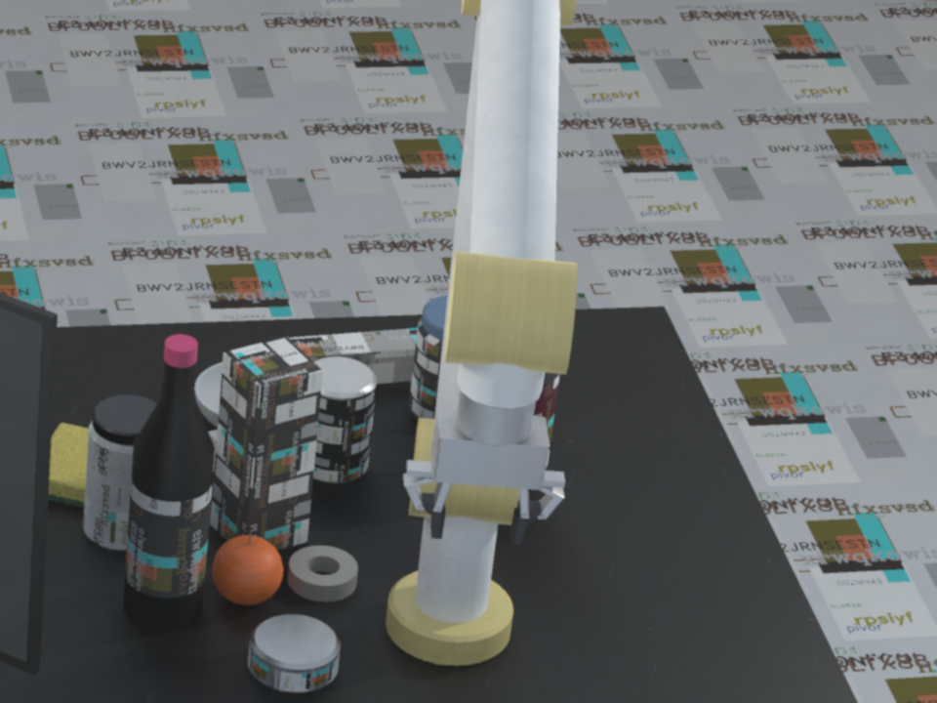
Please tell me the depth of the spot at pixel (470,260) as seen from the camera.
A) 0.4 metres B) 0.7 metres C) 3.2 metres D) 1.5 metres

C

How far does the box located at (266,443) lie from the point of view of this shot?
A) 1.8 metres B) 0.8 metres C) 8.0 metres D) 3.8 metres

D

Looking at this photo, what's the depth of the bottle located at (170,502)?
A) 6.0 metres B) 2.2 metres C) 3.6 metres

C

